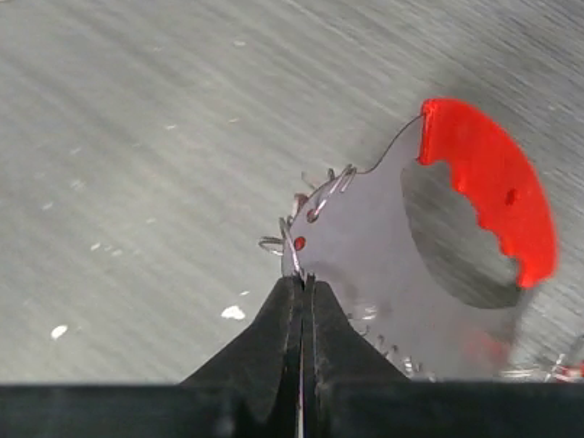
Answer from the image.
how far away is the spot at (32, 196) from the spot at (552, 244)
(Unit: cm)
26.0

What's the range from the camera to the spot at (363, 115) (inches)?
10.0

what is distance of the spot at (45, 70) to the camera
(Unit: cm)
29.3

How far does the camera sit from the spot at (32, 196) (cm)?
30.8

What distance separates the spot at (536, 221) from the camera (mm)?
234

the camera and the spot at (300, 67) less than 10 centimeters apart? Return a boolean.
False

